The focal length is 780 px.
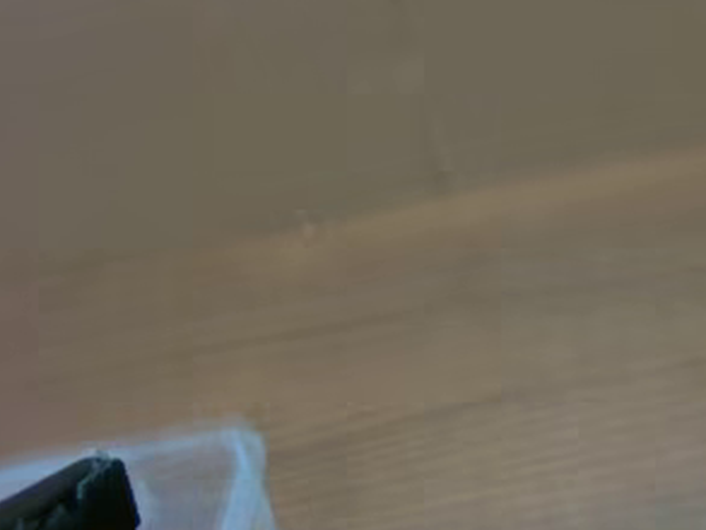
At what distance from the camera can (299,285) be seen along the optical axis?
63.6 cm

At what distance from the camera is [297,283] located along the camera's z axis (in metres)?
0.641

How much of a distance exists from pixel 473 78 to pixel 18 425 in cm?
41.7

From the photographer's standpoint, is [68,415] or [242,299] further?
[242,299]

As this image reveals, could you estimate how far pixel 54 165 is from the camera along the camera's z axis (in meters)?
0.734

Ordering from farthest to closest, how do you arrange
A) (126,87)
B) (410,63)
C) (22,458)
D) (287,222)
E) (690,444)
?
(287,222) → (126,87) → (410,63) → (22,458) → (690,444)

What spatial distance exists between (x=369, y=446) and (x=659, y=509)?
0.169 m

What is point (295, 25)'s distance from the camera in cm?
62.1

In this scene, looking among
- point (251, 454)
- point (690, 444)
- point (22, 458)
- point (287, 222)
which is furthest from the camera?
point (287, 222)

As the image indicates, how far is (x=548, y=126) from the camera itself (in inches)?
24.71

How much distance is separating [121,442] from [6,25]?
1.160ft

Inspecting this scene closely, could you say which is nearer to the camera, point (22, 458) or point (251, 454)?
point (251, 454)

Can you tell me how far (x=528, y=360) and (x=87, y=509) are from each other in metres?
0.402

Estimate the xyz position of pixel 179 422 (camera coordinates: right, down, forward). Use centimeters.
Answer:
(-10.8, 10.1, 53.8)

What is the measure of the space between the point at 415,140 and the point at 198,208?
0.210 m

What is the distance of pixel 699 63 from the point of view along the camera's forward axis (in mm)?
573

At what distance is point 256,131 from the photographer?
2.229 ft

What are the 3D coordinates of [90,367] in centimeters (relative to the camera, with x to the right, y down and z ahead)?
(-19.2, 7.5, 63.4)

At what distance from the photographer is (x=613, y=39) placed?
0.576 metres

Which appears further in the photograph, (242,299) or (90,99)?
(90,99)

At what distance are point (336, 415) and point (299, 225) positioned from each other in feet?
0.869

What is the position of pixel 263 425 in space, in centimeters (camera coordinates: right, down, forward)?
(-5.2, 9.9, 50.9)

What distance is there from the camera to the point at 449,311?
21.20 inches
